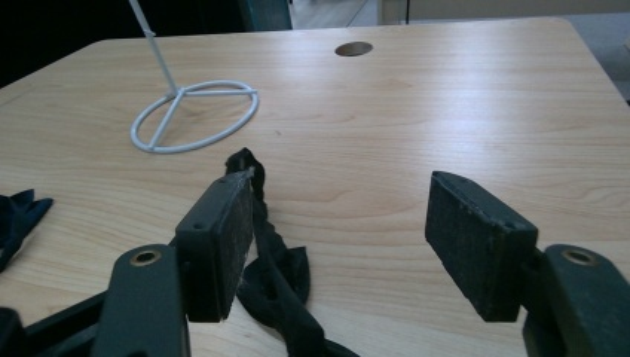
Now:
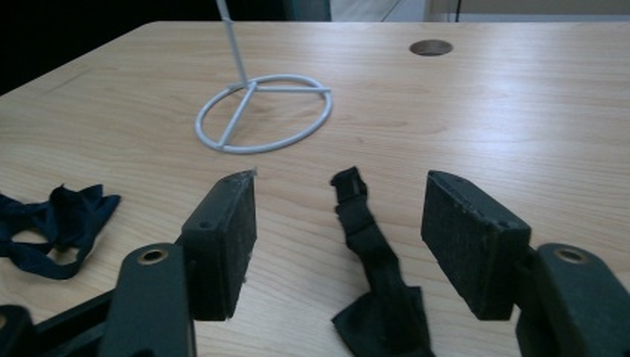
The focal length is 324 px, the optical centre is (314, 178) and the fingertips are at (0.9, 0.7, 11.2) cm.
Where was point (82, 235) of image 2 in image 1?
[9, 236]
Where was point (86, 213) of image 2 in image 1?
[14, 216]
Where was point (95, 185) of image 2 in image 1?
[26, 190]
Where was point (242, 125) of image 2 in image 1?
[174, 128]
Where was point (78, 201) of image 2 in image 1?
[6, 206]
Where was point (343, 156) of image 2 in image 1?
[262, 148]
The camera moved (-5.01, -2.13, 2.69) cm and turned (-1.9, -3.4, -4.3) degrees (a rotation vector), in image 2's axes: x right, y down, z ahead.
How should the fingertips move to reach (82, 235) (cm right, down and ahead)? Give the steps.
Same point in image 1: (9, 236)
Lens distortion: small
Without the rotation = (9, 236) rotated by (1.9, 3.4, 4.3) degrees = (42, 201)
Shift in x = 42 - 82 = -40 px
Pixels from centre = 42 - 314 = -272 px
Depth = (focal length * move right - pixels from centre * move ahead) / shift = (324 * (-5.01) - (-272) * 2.69) / (-40) = (-1623.24 - (-731.68)) / (-40) = -891.56 / (-40) = 22.3 cm
Right of the camera = (x - centre x) * depth / focal length = (82 - 314) * 22.3 / 324 = -16.0 cm
Down from the camera = (y - centre y) * depth / focal length = (235 - 178) * 22.3 / 324 = 3.9 cm
Offset = (right, down, depth) - fingertips = (-16.0, 3.9, 22.3) - (0.9, 0.7, 11.2) = (-16.9, 3.2, 11.1) cm
Between the fingers? no
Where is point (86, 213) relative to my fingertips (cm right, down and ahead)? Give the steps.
Same point in image 1: (14, 216)
Lens distortion: small
Without the rotation = (14, 216) rotated by (1.9, 3.4, 4.3) degrees = (47, 183)
Shift in x = 47 - 86 = -39 px
Pixels from centre = 47 - 314 = -267 px
Depth = (focal length * move right - pixels from centre * move ahead) / shift = (324 * (-5.01) - (-267) * 2.69) / (-39) = (-1623.24 - (-718.23)) / (-39) = -905.01 / (-39) = 23.2 cm
Right of the camera = (x - centre x) * depth / focal length = (86 - 314) * 23.2 / 324 = -16.3 cm
Down from the camera = (y - centre y) * depth / focal length = (213 - 178) * 23.2 / 324 = 2.5 cm
Offset = (right, down, depth) - fingertips = (-16.3, 2.5, 23.2) - (0.9, 0.7, 11.2) = (-17.2, 1.8, 12.0) cm
Between the fingers? no
